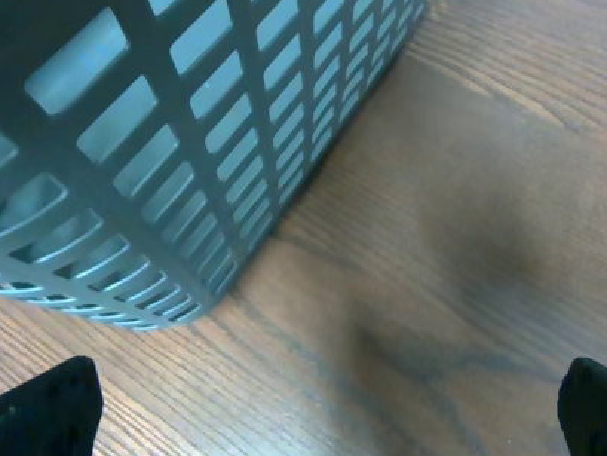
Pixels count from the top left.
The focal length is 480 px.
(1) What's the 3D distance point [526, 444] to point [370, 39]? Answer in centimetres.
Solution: 25.2 centimetres
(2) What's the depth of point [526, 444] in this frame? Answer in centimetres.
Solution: It's roughly 27.4 centimetres from the lens.
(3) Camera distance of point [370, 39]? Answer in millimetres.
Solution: Looks like 278 millimetres.
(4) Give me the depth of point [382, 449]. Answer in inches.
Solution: Point [382, 449] sits about 11.0 inches away.
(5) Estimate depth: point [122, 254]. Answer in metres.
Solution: Maybe 0.177 metres.
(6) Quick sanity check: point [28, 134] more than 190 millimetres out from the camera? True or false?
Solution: false
